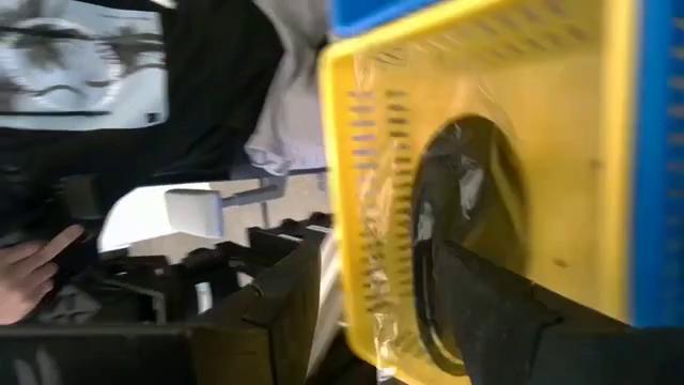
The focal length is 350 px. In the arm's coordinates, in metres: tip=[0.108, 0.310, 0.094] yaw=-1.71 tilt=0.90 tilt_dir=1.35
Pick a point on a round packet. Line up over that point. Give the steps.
Round packet: at (454, 231)
Spot straight below the gripper: (462, 221)
Offset right in the picture ~ -0.002 m
Offset up in the picture ~ -0.004 m
Picture right, in the arm's axes = (cos(yaw), sin(yaw)) = (cos(-1.71), sin(-1.71)) = (-0.139, -0.990)
Picture up, in the arm's axes = (-sin(yaw), cos(yaw)) = (0.990, -0.139)
Move = offset right * picture right + offset up * picture up = -0.002 * (-0.139, -0.990) + (-0.004) * (0.990, -0.139) = (-0.004, 0.003) m
Target = tip + move = (0.108, 0.310) + (-0.004, 0.003) = (0.104, 0.313) m
Length of the move = sqrt((-0.004)**2 + 0.003**2) = 0.005 m
Already lined up (within 0.02 m)? 0.005 < 0.02, so yes
